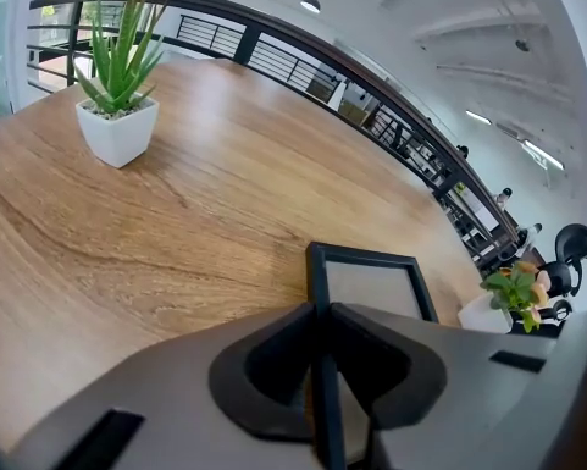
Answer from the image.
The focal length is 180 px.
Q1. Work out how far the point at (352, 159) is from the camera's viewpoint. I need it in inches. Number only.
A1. 14.5

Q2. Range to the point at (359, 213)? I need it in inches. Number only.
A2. 9.6

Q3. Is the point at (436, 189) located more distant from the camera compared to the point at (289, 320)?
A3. yep

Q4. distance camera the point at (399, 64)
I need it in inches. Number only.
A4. 125.0

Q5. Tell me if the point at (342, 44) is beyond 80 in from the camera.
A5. yep

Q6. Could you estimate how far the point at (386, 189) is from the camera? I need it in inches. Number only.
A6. 14.2

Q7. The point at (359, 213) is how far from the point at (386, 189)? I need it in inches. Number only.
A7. 6.8

